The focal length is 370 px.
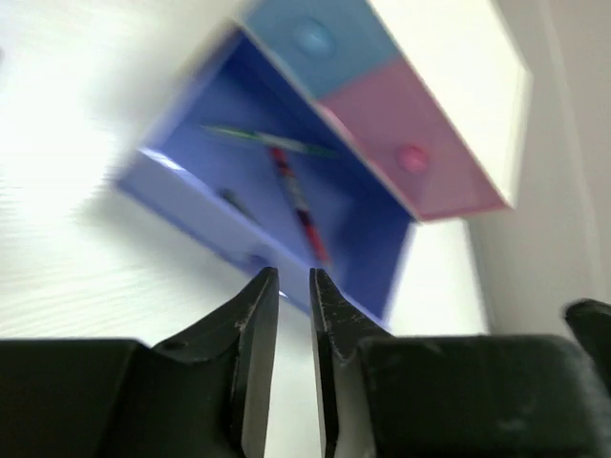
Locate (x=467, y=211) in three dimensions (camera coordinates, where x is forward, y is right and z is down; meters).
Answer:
(0.310, 0.133, -0.019)

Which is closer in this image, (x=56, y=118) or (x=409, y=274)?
(x=56, y=118)

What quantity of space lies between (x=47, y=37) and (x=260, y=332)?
25.2cm

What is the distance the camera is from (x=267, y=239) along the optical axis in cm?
23.7

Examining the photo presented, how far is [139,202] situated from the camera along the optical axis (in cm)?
26.0

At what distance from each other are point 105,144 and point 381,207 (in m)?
0.26

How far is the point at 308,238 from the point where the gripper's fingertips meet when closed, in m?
0.20

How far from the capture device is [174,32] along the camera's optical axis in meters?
0.30

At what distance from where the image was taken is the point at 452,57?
10.17 inches

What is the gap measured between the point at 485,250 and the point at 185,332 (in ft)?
2.09

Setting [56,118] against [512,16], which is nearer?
[56,118]

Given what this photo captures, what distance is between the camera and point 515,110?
0.33m

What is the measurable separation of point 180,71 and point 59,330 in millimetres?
207

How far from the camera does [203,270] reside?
0.937 feet

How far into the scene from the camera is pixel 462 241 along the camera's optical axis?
0.57m

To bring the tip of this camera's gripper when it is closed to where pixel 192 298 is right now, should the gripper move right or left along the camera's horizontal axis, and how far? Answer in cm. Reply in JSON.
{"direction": "left", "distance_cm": 8.0}

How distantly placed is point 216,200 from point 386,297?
17.3cm

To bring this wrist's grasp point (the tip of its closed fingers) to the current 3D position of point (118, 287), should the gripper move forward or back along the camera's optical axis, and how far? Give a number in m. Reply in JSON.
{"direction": "forward", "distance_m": 0.095}

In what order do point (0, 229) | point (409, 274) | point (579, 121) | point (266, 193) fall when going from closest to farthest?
point (0, 229)
point (266, 193)
point (409, 274)
point (579, 121)

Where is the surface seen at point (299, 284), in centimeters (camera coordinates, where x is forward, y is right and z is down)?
(28.8, -0.7, 3.9)

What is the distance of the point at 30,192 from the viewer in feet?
0.72

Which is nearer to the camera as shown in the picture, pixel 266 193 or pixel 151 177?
pixel 151 177

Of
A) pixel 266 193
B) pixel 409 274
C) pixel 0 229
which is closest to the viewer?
pixel 0 229

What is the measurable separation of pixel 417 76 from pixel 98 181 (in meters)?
0.21

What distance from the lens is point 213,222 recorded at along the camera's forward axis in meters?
0.25

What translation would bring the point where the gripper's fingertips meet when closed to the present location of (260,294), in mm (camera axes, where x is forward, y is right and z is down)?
(-36, -9, 2)

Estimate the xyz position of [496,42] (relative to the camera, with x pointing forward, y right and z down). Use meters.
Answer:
(0.319, 0.163, -0.166)
